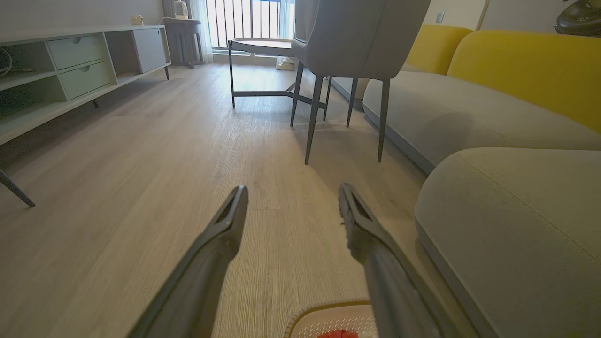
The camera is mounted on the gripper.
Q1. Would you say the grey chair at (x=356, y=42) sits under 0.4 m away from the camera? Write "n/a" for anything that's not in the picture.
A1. No.

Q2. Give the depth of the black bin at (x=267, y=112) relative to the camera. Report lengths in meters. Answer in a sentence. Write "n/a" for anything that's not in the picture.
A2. n/a

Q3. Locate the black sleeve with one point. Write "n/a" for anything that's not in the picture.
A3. n/a

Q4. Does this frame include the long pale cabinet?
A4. Yes.

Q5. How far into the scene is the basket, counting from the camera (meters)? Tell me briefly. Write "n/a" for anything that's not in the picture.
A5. Looks like 0.42 m.

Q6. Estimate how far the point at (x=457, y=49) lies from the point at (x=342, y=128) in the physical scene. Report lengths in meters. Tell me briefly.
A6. 1.10 m or so.

